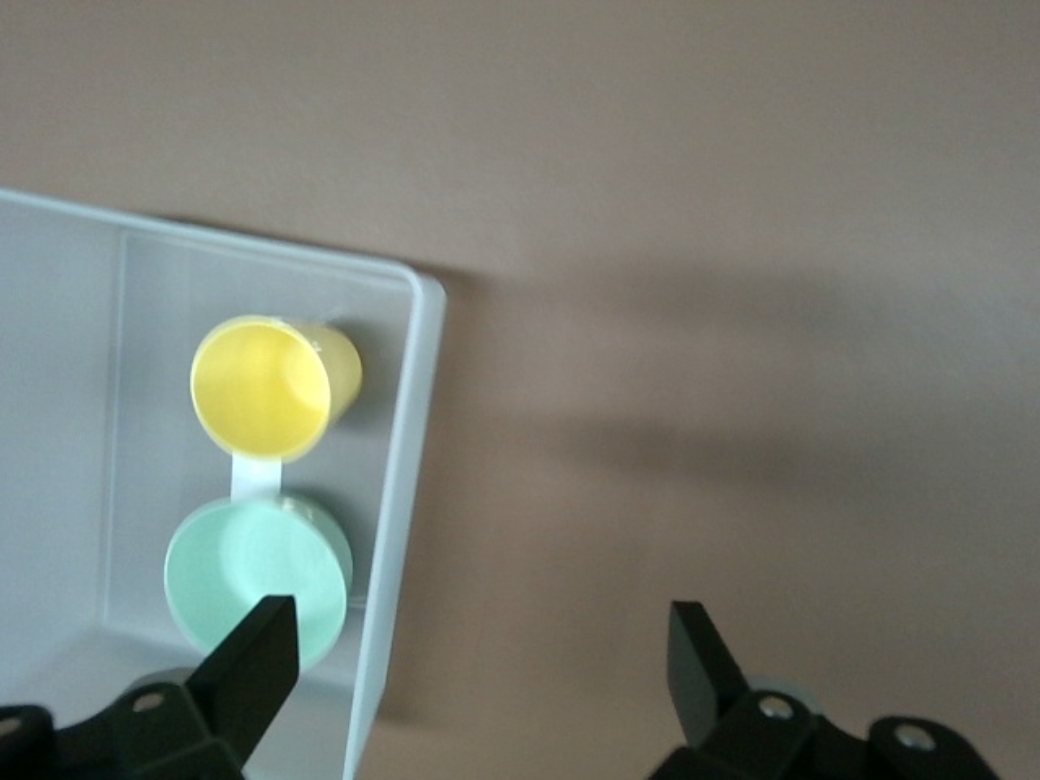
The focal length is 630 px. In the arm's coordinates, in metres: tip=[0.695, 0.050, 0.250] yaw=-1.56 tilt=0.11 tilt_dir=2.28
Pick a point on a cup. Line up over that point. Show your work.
Cup: at (260, 384)
Where the gripper would land: (540, 432)
Gap right in the picture: about -0.166 m
Gap up in the picture: about 0.040 m
Picture right, in the arm's axes = (cos(yaw), sin(yaw)) = (cos(-1.56), sin(-1.56)) = (0.011, -1.000)
Picture up, in the arm's axes = (-sin(yaw), cos(yaw)) = (1.000, 0.011)
Move = gap right * picture right + gap up * picture up = -0.166 * (0.011, -1.000) + 0.040 * (1.000, 0.011) = (0.038, 0.166) m
Goal = tip + move = (0.695, 0.050) + (0.038, 0.166) = (0.733, 0.216) m
Distance to move = sqrt(0.038^2 + 0.166^2) = 0.170 m
Lined up before the move (within 0.02 m)? 0.170 >= 0.02, so no
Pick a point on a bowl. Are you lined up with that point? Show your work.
Bowl: at (257, 571)
Where the gripper would land: (540, 432)
Gap right in the picture: about -0.197 m
Gap up in the picture: about -0.095 m
Picture right, in the arm's axes = (cos(yaw), sin(yaw)) = (cos(-1.56), sin(-1.56)) = (0.011, -1.000)
Picture up, in the arm's axes = (-sin(yaw), cos(yaw)) = (1.000, 0.011)
Move = gap right * picture right + gap up * picture up = -0.197 * (0.011, -1.000) + (-0.095) * (1.000, 0.011) = (-0.097, 0.196) m
Goal = tip + move = (0.695, 0.050) + (-0.097, 0.196) = (0.598, 0.246) m
Distance to move = sqrt((-0.097)^2 + 0.196^2) = 0.219 m
Lined up (within 0.02 m)? 0.219 >= 0.02, so no
